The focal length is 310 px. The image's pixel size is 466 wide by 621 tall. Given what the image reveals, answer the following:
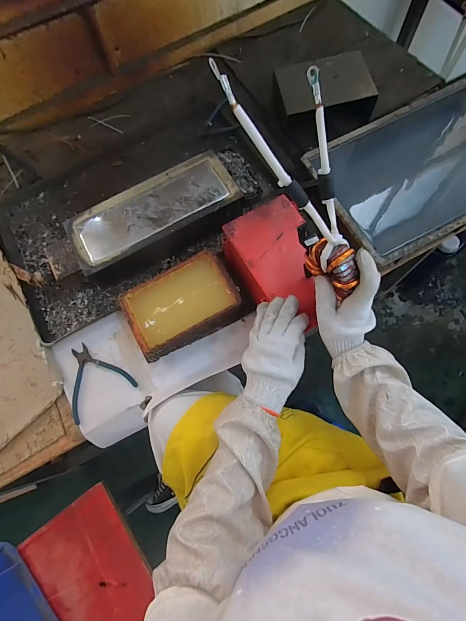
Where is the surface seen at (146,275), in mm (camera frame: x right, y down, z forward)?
(-184, -75, 662)

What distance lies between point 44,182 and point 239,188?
20.09 inches

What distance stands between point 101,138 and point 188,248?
1.386 feet

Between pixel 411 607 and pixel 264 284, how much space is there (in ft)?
1.33

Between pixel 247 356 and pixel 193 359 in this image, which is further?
pixel 193 359

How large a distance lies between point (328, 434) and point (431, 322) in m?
1.14

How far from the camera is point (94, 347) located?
0.63 metres

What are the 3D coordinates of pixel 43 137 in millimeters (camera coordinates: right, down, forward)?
(-502, -458, 826)

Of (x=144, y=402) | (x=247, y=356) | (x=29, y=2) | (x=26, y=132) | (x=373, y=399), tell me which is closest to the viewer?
(x=373, y=399)

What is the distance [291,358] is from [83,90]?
3.024ft

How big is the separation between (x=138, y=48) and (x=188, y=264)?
0.67 m

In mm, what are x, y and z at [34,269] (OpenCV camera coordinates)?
(-440, -92, 692)

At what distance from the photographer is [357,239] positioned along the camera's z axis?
59.5 cm

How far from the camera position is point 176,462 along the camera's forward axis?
1.647 feet

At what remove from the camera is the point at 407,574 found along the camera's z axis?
21.0 centimetres

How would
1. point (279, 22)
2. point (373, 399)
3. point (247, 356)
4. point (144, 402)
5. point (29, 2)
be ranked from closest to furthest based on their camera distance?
point (373, 399) → point (247, 356) → point (144, 402) → point (29, 2) → point (279, 22)

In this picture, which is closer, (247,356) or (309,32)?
(247,356)

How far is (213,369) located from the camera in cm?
57.8

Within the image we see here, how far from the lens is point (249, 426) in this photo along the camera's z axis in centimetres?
40.8

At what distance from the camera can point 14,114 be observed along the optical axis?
0.82m

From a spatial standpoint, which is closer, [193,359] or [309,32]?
[193,359]

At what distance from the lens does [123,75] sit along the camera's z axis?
855 mm

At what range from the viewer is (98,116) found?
0.84m
